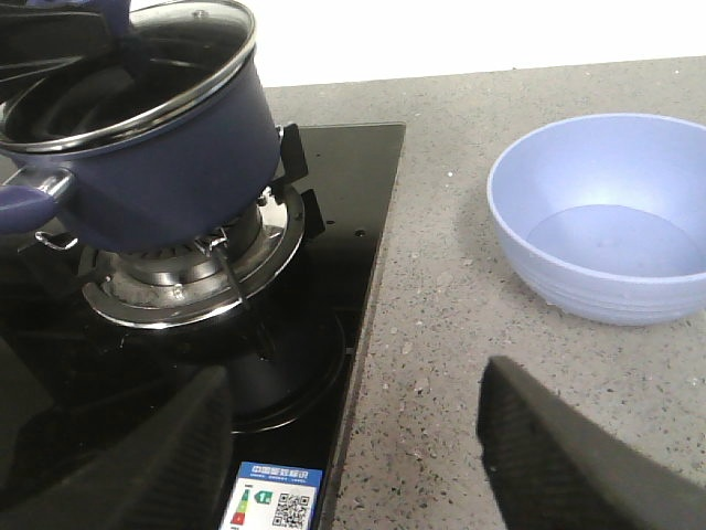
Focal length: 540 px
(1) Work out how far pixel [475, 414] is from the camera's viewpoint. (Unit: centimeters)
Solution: 29.4 cm.
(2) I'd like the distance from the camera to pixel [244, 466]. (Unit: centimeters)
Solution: 28.9 cm.
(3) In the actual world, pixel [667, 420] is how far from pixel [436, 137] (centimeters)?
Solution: 30.8 cm.
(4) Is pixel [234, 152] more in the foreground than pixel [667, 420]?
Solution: No.
